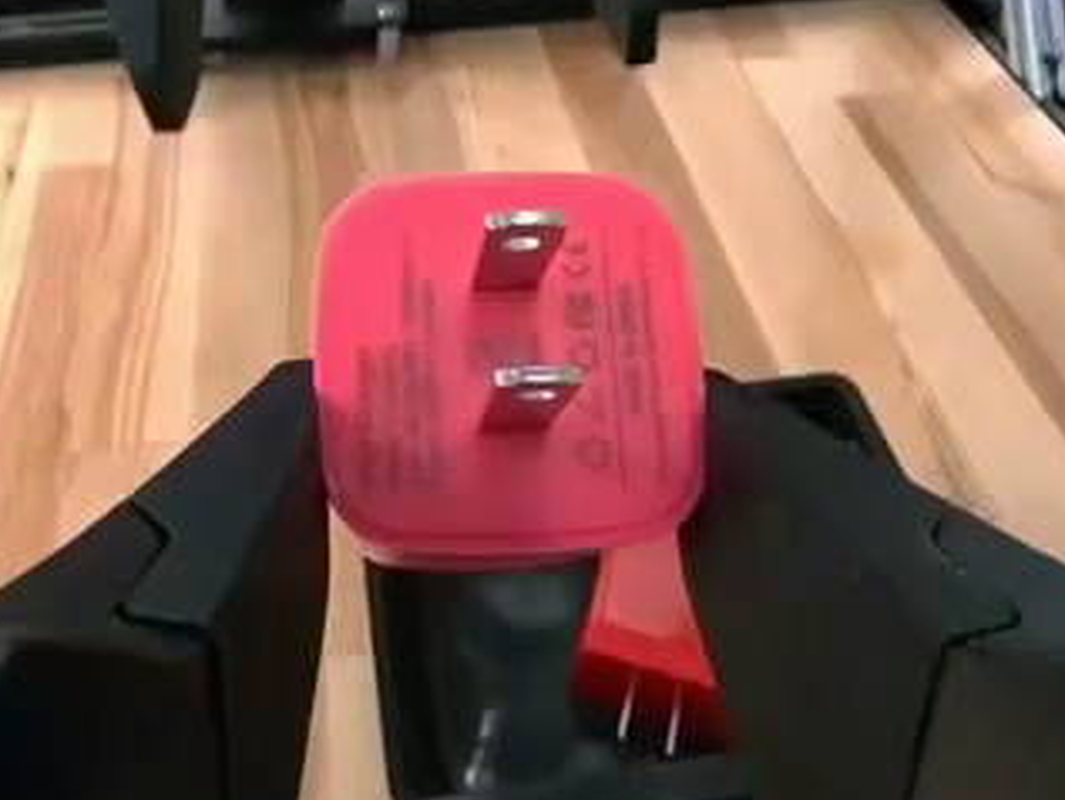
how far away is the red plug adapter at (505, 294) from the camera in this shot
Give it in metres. 0.104m
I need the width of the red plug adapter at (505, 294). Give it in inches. 1.4in
